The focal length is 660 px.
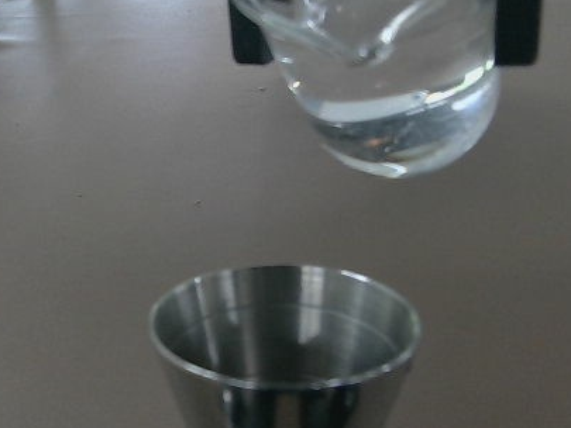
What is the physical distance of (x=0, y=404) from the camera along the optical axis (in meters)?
0.330

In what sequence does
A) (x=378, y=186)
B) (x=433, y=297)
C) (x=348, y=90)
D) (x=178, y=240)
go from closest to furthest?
1. (x=348, y=90)
2. (x=433, y=297)
3. (x=178, y=240)
4. (x=378, y=186)

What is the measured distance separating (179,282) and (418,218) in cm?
16.8

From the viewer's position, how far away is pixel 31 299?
398 millimetres

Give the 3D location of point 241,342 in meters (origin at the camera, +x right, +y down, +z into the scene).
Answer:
(-0.009, 0.027, 0.138)

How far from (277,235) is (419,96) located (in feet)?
1.090

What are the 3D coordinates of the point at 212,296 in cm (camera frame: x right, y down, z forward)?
(-1.5, 1.7, 13.6)

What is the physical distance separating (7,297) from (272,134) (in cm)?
26.6

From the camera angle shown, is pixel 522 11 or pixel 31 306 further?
pixel 31 306

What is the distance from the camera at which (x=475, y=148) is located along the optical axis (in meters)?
0.536

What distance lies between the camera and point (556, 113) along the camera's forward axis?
0.582 metres

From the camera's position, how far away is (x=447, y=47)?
0.375 feet

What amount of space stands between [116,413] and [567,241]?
0.293m

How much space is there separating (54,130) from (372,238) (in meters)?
0.334

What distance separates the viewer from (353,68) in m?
0.116

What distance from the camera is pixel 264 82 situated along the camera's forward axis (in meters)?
0.674

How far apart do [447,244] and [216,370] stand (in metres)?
0.320

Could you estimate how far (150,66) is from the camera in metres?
0.727

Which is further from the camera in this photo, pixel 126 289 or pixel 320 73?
pixel 126 289

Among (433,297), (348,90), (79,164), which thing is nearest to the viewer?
(348,90)

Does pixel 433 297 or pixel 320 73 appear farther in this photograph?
pixel 433 297

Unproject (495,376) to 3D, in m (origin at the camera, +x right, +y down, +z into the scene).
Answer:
(0.104, 0.081, 0.339)

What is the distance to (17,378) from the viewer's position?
34.5cm
